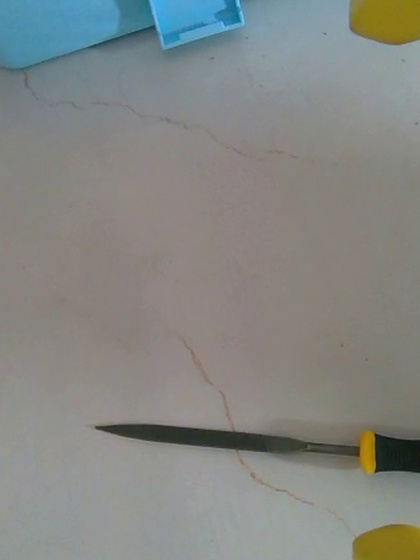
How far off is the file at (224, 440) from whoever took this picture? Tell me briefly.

Around 20.7 cm.

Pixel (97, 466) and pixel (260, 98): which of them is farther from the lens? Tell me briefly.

Looks like pixel (260, 98).

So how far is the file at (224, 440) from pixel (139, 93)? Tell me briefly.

Looks like 19.4 cm.

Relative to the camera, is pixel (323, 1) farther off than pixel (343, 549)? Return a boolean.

True

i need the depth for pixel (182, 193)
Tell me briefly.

That's 25.1 cm.

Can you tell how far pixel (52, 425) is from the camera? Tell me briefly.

That's 22.0 cm.

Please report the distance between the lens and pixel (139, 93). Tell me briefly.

Roughly 27.6 cm.

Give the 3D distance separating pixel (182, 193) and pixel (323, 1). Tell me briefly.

It comes to 14.2 cm.

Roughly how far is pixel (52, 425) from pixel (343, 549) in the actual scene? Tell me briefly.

approx 13.6 cm

